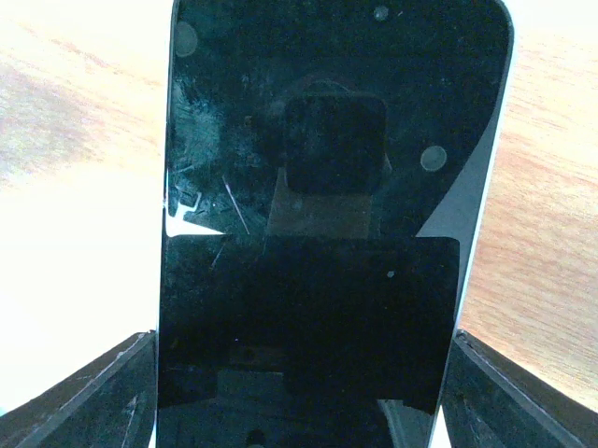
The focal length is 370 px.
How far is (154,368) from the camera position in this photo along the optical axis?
0.300 feet

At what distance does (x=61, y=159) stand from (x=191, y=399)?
0.633 feet

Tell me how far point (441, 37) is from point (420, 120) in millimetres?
16

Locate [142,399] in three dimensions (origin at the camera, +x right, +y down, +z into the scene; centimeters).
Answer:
(-3.6, 4.2, 8.5)

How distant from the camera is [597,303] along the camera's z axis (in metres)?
0.164

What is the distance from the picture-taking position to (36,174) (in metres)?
0.222

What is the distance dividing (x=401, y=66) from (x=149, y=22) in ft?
0.655

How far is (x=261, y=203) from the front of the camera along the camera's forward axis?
0.082 metres

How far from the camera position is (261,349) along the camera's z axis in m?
0.089

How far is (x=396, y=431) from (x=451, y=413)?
1.4cm

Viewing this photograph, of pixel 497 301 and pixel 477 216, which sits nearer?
pixel 477 216

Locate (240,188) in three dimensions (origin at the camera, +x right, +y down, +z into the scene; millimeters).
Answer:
(-12, -7, 81)

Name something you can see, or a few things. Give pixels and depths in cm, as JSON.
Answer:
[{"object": "phone", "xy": [327, 187], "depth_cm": 8.0}]

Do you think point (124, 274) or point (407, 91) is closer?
point (407, 91)

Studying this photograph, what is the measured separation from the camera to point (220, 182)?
0.081 m

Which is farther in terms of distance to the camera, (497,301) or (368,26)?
(497,301)

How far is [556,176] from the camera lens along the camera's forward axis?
172 millimetres

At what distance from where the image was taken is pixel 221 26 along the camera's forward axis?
0.075m
